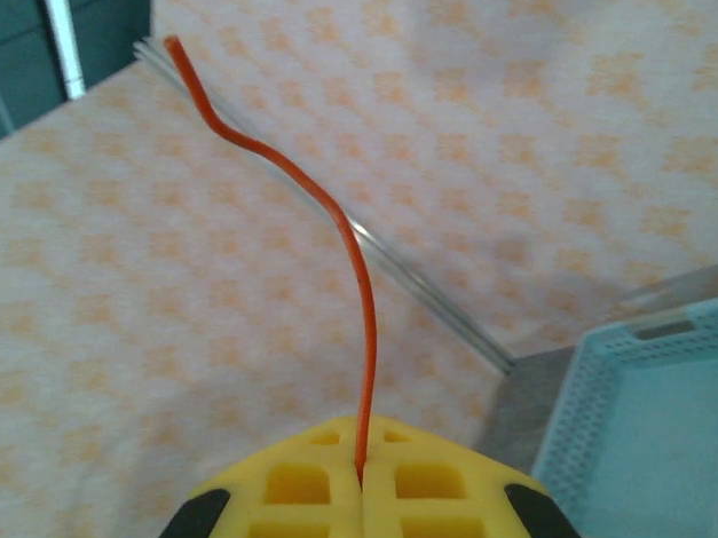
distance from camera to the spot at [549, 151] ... 56.0cm.
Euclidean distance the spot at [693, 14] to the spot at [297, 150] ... 59.5cm.
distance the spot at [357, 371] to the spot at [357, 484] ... 74.4cm.
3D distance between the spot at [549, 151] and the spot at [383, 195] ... 29.9cm.
